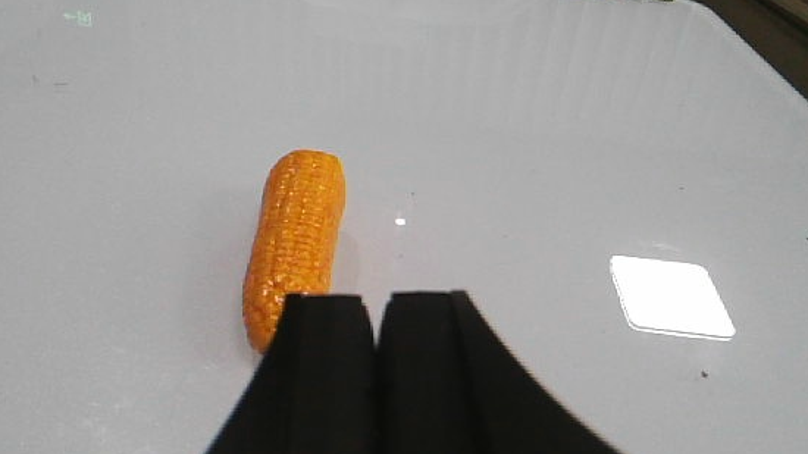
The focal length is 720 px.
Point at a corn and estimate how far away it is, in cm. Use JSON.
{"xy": [303, 194], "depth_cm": 36.5}
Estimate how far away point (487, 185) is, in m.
0.47
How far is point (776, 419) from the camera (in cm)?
32.2
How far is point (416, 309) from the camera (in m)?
0.11
